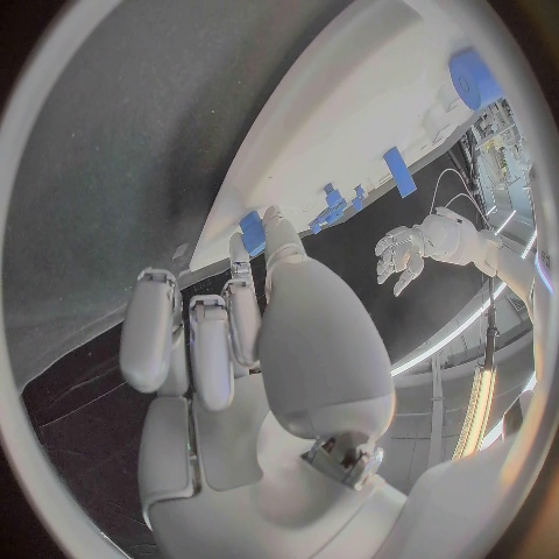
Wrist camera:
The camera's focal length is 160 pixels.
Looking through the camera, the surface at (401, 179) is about 0.095 meters away.
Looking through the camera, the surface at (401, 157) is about 0.088 meters away.
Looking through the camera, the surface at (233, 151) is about 0.061 meters away.
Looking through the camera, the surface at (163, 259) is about 0.108 meters away.
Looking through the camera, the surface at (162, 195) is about 0.057 meters away.
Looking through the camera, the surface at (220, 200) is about 0.085 meters away.
